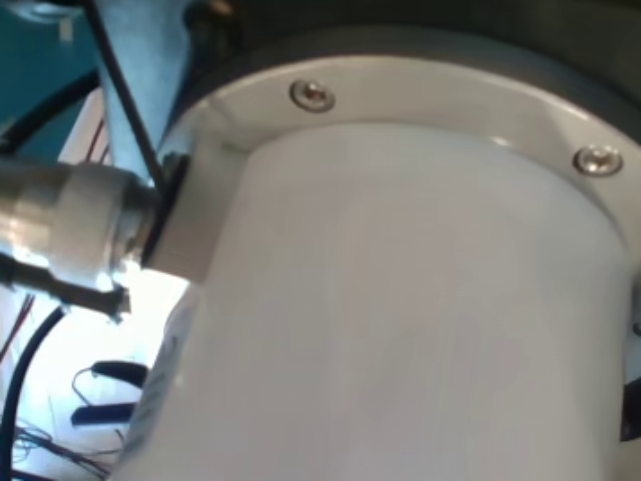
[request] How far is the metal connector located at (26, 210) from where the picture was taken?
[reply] 21.7 centimetres
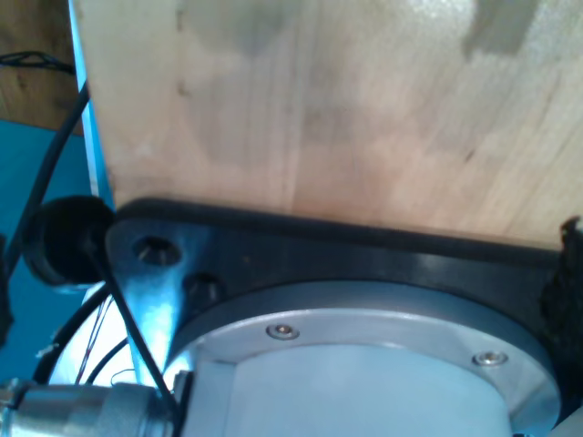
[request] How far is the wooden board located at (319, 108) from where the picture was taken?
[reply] 11.0 centimetres
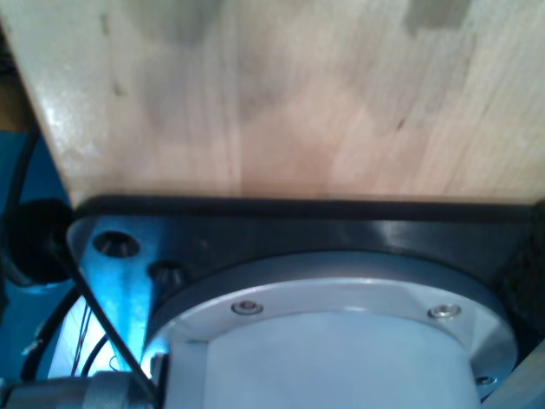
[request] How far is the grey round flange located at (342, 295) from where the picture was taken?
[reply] 13.9 centimetres
